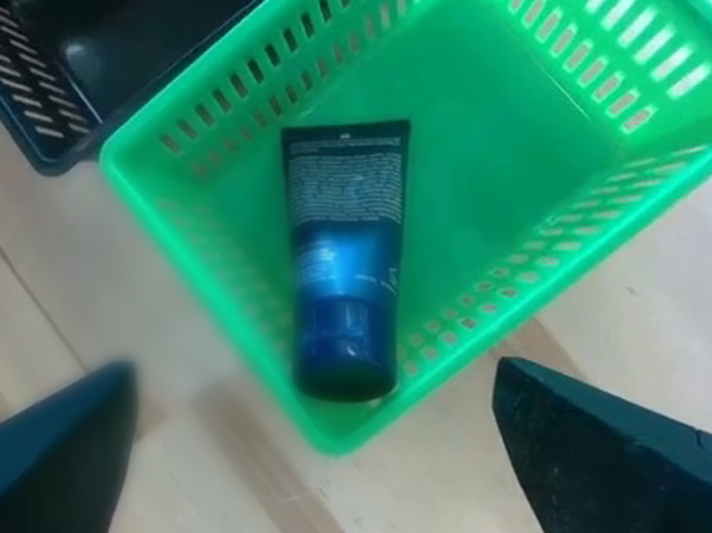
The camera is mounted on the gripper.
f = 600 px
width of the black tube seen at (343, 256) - 32 millimetres
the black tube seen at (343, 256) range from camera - 172 millimetres
